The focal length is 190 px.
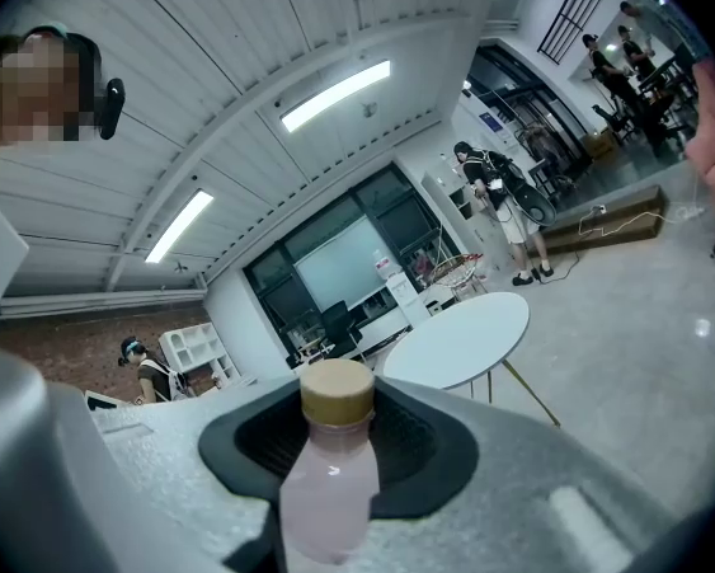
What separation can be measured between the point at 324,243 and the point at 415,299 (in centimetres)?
187.6

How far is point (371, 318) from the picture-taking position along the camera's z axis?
3.29 m

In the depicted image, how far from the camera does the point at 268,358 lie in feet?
10.59

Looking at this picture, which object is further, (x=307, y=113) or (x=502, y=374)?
(x=307, y=113)

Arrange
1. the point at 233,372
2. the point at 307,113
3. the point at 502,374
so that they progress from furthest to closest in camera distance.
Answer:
the point at 233,372
the point at 307,113
the point at 502,374

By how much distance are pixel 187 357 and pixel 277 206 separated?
9.586 ft

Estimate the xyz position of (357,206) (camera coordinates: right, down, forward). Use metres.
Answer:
(0.011, -1.460, 3.343)

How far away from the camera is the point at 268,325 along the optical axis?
11.042 feet

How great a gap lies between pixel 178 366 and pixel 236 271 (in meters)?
1.97

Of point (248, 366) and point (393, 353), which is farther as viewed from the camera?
point (248, 366)

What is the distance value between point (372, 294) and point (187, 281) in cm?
363.7

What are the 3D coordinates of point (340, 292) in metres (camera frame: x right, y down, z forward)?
(-0.293, 0.113, 3.393)

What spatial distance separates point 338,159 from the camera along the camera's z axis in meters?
2.77

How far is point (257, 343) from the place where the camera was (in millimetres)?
3244

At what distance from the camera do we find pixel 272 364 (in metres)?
3.22

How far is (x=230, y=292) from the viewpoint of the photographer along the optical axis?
3275 mm

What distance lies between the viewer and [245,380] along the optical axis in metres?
2.74

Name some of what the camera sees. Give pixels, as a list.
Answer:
- tan cap (337, 395)
- pale pink bottle (324, 489)
